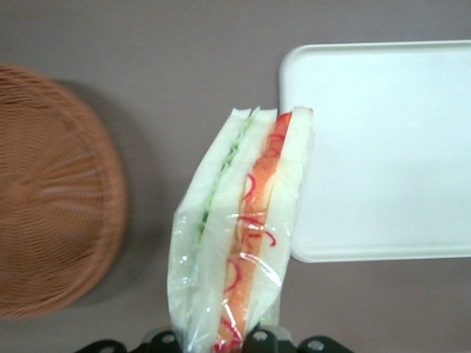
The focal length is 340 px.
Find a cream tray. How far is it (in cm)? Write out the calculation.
Pixel: (422, 150)
Edge pixels: (410, 42), (418, 258)
Span in the image = sqrt((418 - 410)**2 + (258 - 42)**2) = 216 px
True span ~ 26.9 cm
Depth = focal length * true span / span in the image = 340 * 26.9 / 216 = 42.3 cm
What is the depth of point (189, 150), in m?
0.43
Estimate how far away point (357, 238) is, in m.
0.44
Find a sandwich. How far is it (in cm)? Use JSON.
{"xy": [242, 220], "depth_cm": 13.5}
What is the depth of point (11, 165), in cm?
41.7
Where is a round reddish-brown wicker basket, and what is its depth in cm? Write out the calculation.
Pixel: (44, 188)
Edge pixels: (54, 82), (54, 310)
Span in the image = 310 - 82 = 228 px
True span ~ 25.9 cm
Depth = focal length * true span / span in the image = 340 * 25.9 / 228 = 38.6 cm
